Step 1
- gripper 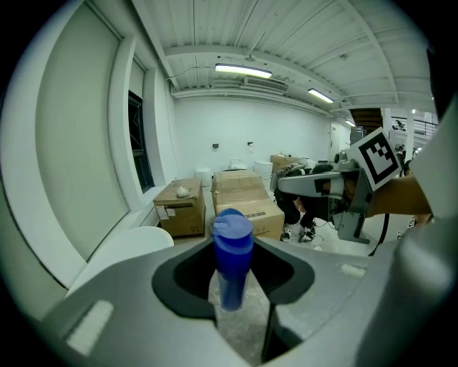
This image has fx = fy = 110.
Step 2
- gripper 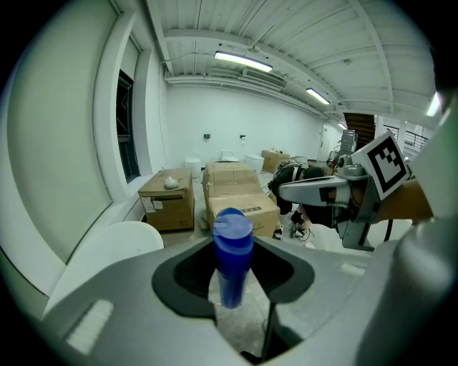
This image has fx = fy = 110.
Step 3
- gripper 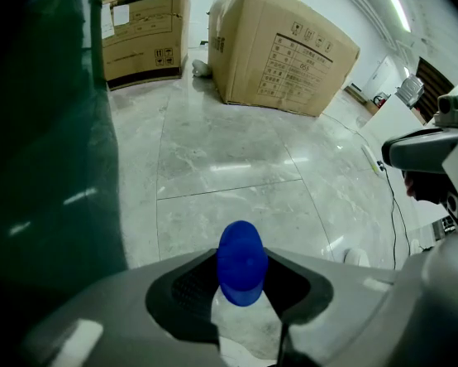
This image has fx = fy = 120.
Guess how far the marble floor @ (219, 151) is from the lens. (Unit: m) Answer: 0.33 meters
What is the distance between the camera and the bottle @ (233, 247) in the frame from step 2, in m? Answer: 0.08 meters
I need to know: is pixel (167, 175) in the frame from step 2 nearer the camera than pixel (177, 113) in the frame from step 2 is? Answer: yes
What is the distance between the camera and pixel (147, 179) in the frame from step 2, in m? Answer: 1.34 meters
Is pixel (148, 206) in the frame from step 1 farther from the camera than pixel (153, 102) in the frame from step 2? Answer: no
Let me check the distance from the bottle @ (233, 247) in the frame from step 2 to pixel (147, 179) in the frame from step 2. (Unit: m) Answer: 1.73 meters
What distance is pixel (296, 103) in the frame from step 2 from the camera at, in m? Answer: 2.69 meters
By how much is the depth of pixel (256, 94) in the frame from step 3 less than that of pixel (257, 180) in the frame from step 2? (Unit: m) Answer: 0.66 meters
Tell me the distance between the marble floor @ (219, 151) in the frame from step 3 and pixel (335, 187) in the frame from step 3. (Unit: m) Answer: 0.40 meters
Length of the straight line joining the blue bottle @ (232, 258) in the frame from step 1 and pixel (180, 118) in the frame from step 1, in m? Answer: 3.20 meters
